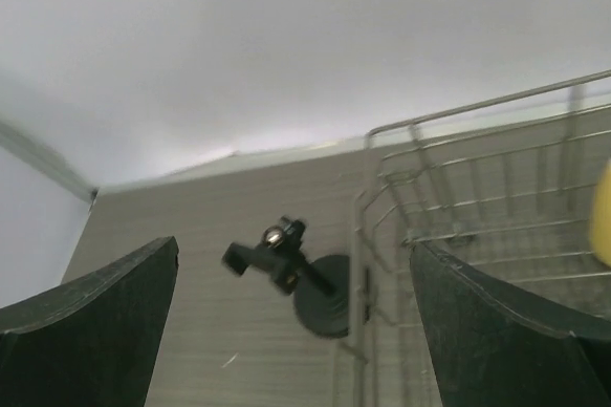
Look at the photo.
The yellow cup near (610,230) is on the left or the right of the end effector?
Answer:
right
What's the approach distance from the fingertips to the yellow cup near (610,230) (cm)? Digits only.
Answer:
13.3
